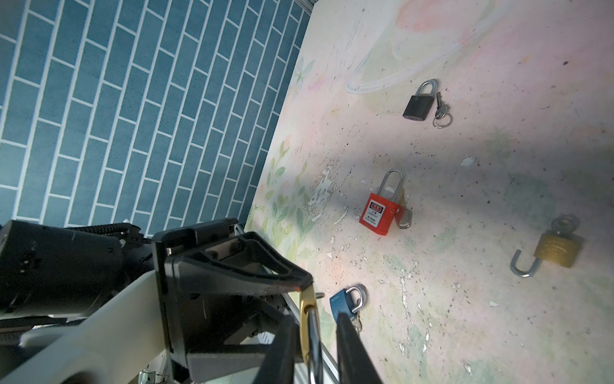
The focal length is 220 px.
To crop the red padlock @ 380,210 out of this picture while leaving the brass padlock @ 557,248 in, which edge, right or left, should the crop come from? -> left
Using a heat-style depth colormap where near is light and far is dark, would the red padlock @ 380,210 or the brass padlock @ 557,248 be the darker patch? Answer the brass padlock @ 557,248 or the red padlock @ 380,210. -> the red padlock
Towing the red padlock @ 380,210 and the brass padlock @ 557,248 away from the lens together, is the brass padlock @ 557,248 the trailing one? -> yes
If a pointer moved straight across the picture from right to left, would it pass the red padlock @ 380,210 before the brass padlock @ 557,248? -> no
